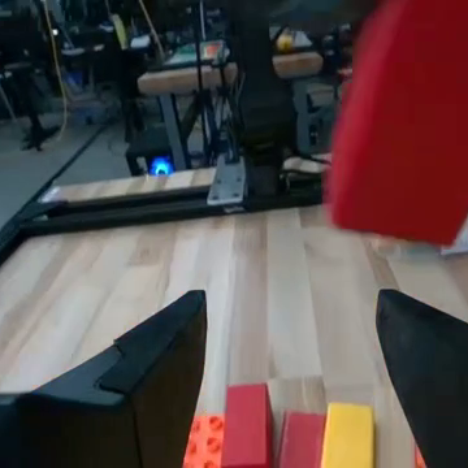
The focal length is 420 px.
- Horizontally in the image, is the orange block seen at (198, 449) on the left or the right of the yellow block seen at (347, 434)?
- Left.
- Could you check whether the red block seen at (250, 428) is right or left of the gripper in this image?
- Left.
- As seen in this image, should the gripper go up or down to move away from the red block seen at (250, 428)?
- Up.
